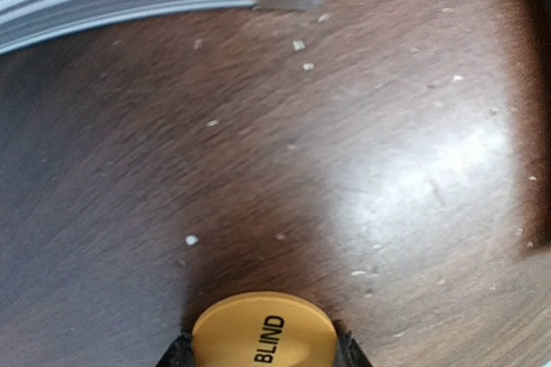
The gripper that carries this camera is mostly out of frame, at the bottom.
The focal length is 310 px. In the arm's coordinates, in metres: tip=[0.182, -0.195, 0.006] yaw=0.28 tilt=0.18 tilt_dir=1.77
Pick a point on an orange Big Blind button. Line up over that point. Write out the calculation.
Orange Big Blind button: at (264, 345)
Going straight down, the gripper lands at: (264, 353)
Offset right in the picture: about 0.000 m
Offset up in the picture: about 0.007 m
Picture right, in the arm's axes = (cos(yaw), sin(yaw)) = (cos(0.28), sin(0.28)) = (0.961, 0.276)
Picture up, in the arm's axes = (-sin(yaw), cos(yaw)) = (-0.276, 0.961)
Move = offset right * picture right + offset up * picture up = 0.000 * (0.961, 0.276) + 0.007 * (-0.276, 0.961) = (-0.002, 0.007) m
Goal = tip + move = (0.182, -0.195) + (-0.002, 0.007) = (0.180, -0.188) m
Length of the move = sqrt((-0.002)^2 + 0.007^2) = 0.007 m
Lined up before the move (within 0.02 m)? 0.007 < 0.02, so yes
